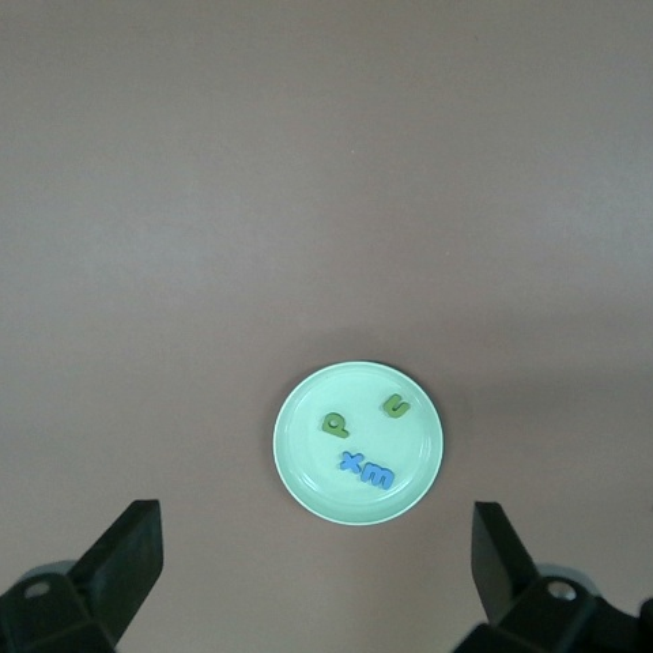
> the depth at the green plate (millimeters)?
Roughly 646 mm from the viewpoint.
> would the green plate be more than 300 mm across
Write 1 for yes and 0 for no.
0
